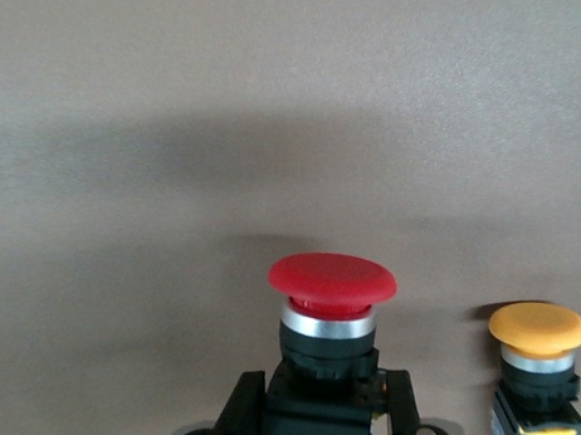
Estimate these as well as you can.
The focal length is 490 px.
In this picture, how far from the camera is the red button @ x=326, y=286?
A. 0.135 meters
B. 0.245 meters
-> A.
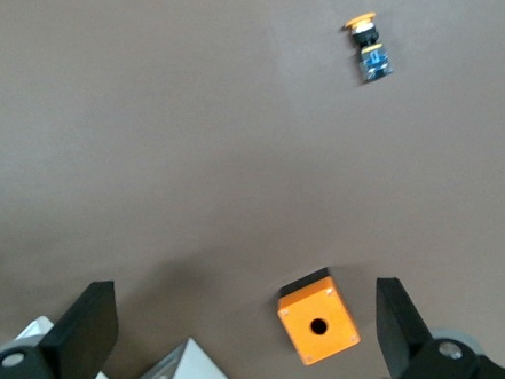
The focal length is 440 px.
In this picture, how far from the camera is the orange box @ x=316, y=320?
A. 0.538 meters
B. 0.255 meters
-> A.
